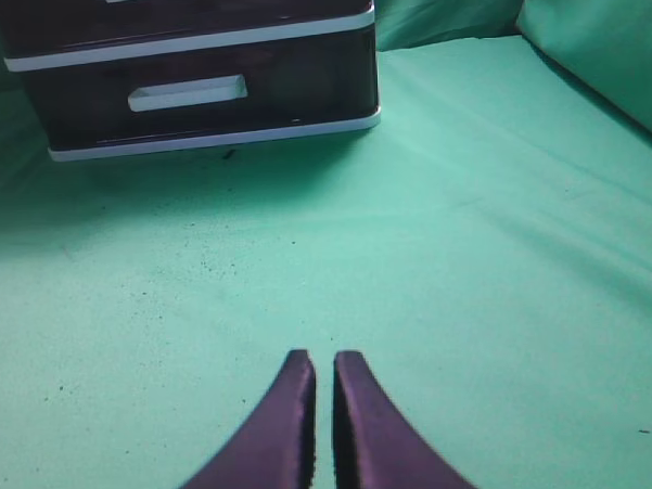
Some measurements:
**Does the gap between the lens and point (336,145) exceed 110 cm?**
No

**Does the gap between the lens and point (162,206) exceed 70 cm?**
No

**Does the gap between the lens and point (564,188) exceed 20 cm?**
Yes

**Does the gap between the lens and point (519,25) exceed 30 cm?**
Yes

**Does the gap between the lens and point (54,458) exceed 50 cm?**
No

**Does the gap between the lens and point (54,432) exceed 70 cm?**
No

